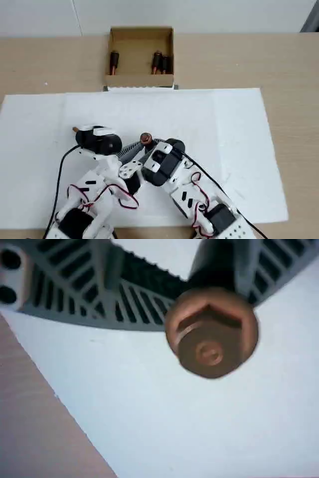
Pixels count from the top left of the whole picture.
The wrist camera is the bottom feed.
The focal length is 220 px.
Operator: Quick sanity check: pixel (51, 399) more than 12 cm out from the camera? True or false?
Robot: true
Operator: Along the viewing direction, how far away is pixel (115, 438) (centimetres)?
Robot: Roughly 20.9 cm.
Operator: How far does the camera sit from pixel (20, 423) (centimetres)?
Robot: It's about 18.9 cm away.
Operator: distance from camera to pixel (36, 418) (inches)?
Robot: Estimated at 7.7 in.
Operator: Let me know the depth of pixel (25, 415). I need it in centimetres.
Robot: 19.5 cm, roughly.
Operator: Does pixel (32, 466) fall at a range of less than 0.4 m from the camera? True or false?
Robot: true
